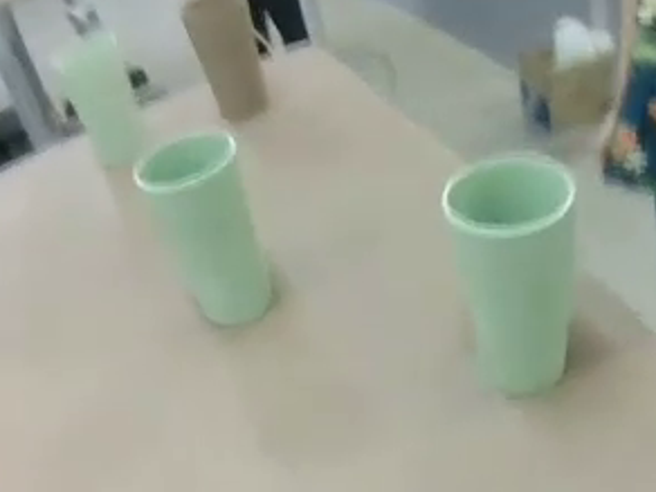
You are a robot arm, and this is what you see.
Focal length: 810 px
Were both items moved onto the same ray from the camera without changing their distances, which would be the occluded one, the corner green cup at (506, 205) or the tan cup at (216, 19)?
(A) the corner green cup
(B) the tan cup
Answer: (B) the tan cup
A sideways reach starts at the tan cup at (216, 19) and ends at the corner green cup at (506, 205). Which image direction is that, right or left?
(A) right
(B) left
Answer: (A) right
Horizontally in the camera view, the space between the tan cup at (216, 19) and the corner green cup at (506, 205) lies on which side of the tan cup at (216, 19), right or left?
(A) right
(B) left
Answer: (A) right
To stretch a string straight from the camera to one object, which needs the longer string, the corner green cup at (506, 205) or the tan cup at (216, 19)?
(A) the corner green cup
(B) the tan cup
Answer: (B) the tan cup
